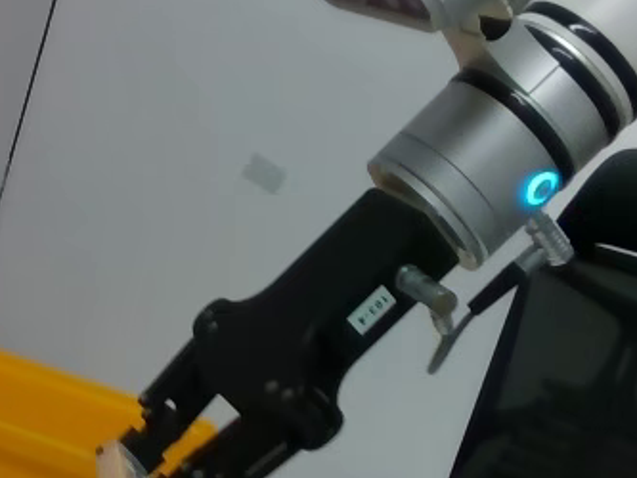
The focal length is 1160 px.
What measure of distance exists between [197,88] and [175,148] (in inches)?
1.87

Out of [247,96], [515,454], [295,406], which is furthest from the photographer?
[515,454]

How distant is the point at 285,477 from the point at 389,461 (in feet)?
0.262

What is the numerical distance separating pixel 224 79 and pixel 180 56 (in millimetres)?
38

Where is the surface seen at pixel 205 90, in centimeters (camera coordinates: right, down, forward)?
(-8.5, -11.1, 88.0)

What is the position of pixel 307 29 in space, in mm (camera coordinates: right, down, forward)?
(-9, -153, 870)

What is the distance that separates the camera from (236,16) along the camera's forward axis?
2.871 feet

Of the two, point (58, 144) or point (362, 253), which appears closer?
point (362, 253)

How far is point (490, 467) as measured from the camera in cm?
216.0

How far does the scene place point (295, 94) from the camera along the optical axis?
0.873 meters

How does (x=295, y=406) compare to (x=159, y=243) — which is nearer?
(x=295, y=406)

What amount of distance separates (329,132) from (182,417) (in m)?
0.441

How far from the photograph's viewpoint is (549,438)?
2148 mm

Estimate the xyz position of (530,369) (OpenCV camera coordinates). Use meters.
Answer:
(0.388, 0.243, 2.185)

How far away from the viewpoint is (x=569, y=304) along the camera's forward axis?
2197mm

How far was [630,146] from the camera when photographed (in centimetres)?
241.7

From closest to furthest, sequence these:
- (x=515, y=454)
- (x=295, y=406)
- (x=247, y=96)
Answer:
(x=295, y=406)
(x=247, y=96)
(x=515, y=454)

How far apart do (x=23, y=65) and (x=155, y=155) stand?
0.388ft

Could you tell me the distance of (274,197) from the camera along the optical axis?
879mm

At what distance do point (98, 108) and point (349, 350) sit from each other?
0.507m

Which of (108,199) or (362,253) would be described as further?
(108,199)

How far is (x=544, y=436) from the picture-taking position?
2152 millimetres

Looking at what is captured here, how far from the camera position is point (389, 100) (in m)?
0.866
